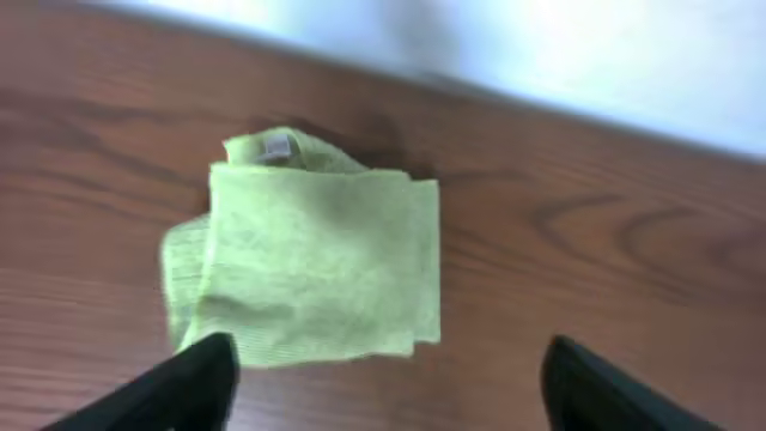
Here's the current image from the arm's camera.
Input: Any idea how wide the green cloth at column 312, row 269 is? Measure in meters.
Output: 0.201 meters, roughly.
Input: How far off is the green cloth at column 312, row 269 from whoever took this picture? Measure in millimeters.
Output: Looks like 266 millimeters.
